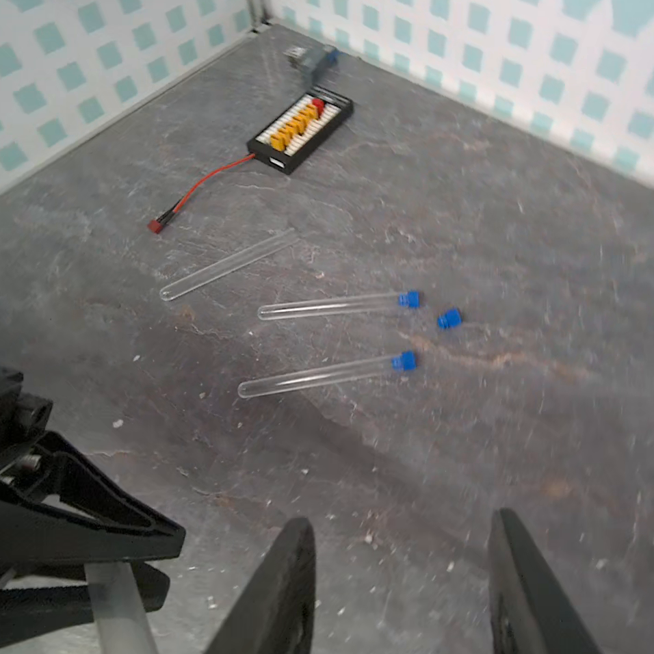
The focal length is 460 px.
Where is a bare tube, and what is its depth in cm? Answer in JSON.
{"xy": [280, 240], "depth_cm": 51.2}
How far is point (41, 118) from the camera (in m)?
0.627
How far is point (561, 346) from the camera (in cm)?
45.1
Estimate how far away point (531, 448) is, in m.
0.397
